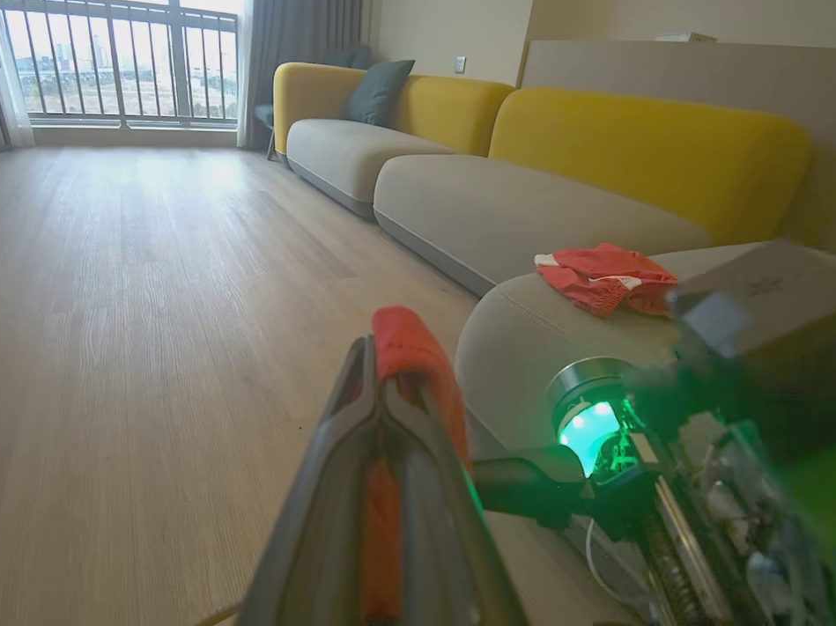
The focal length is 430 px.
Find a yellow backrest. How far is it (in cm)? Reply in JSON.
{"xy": [706, 160], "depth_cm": 127.9}
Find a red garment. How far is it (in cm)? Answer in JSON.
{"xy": [604, 275], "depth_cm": 62.6}
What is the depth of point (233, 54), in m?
3.479
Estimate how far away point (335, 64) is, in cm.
330.9
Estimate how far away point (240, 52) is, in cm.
332.7
